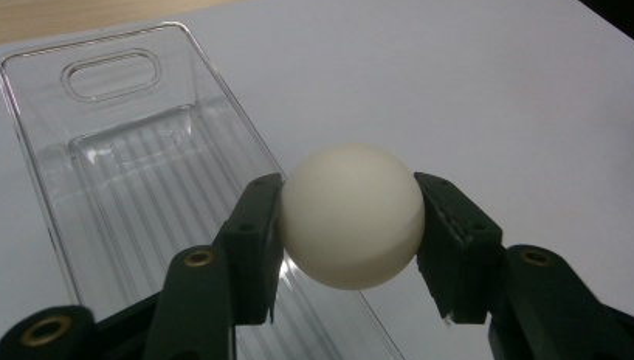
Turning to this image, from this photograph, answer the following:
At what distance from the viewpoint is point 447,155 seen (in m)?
0.298

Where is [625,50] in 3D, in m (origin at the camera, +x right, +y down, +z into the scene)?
(0.410, -0.172, 0.448)

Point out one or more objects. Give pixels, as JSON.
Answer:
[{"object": "white ball", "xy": [352, 218]}]

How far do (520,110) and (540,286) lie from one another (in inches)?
13.68

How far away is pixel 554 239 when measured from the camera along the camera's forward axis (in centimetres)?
27.7

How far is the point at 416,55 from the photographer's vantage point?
358 mm

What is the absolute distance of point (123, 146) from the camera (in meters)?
0.240

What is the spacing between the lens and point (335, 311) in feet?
0.705

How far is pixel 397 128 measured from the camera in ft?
0.993

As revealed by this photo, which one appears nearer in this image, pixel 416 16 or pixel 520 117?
pixel 520 117

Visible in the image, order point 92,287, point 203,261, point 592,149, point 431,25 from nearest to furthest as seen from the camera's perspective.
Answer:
point 203,261
point 92,287
point 592,149
point 431,25

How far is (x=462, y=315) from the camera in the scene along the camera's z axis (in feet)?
0.247

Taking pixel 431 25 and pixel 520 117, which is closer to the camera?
pixel 520 117

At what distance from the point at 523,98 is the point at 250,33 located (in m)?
0.292

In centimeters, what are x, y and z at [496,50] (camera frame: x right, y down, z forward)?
(21.0, -15.1, 39.2)

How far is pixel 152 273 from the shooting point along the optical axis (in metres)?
0.204

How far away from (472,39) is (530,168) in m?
0.175

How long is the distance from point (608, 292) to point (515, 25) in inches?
12.96
